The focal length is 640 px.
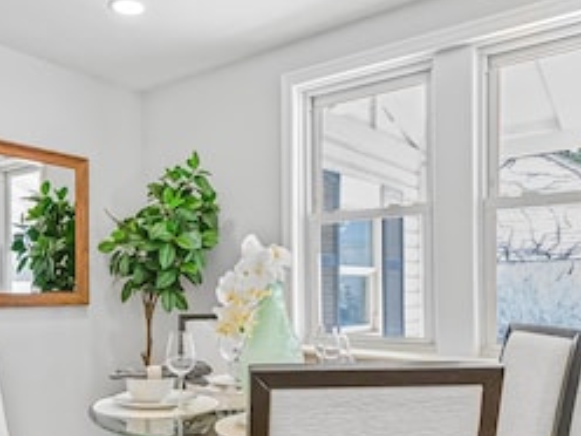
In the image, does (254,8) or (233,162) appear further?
(233,162)

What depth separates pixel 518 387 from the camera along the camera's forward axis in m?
2.07

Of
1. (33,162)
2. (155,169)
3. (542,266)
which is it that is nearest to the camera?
(542,266)

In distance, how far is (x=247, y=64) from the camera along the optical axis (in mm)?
3722

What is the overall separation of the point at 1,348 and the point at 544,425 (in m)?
2.65

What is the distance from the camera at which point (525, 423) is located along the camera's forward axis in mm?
2019

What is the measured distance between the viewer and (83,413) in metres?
3.66

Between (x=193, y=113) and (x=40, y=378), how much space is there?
1805 millimetres

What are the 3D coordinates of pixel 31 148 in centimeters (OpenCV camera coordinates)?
(-145, -37, 350)

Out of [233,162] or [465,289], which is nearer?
[465,289]

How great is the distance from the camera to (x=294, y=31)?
338 cm

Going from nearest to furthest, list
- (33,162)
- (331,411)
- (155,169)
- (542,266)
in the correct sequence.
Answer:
(331,411) → (542,266) → (33,162) → (155,169)

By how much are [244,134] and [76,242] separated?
1177 mm

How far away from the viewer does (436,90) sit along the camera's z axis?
3013 mm

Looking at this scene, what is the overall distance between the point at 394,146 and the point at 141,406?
6.49ft

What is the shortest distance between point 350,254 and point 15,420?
201 centimetres

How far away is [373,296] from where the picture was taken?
3.28 meters

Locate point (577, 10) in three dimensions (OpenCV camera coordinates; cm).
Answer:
(108, -77, 266)

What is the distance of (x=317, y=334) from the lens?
131 inches

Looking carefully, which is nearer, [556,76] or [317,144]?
[556,76]

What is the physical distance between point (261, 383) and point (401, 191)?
235cm

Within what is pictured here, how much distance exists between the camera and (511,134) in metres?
2.92

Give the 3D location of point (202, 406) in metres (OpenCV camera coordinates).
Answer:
(-0.27, 0.56, 1.83)
